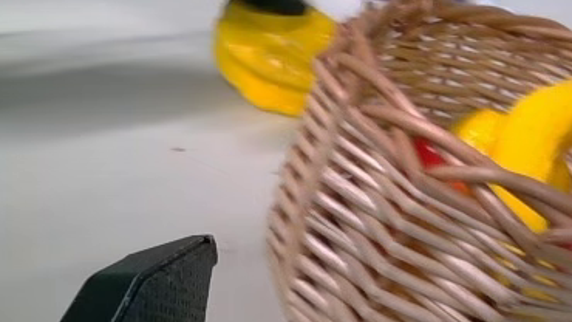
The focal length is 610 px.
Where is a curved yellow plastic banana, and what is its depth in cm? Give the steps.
Pixel: (265, 51)
Edge pixels: (247, 97), (280, 15)
Apparent size = sqrt((280 - 247)^2 + (97 - 15)^2) = 88 px
Physical size ≈ 5.2 cm
Distance from the camera = focal length * physical size / apparent size = 610 * 5.2 / 88 = 36.0 cm
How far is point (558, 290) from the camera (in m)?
0.166
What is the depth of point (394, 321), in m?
0.193
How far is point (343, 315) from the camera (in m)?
0.203
